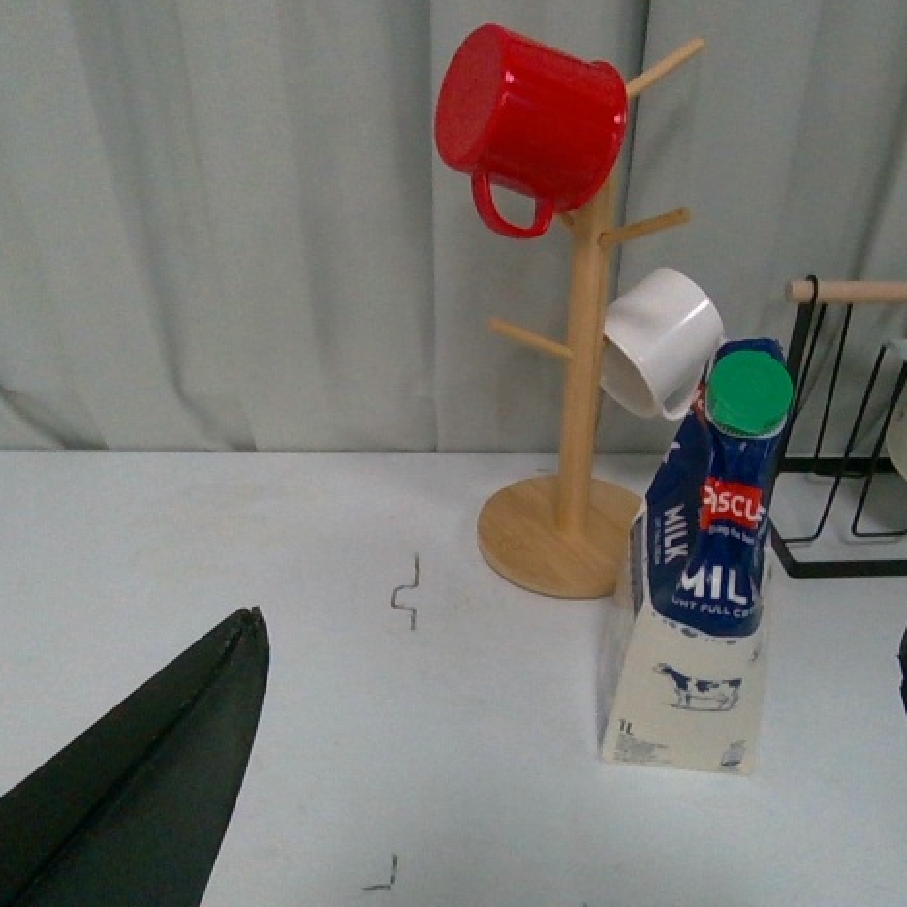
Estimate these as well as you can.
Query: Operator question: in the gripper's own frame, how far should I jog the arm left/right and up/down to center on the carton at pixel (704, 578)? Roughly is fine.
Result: 7cm right / 12cm down.
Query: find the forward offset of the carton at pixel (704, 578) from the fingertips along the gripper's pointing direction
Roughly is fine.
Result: Approximately 15cm.
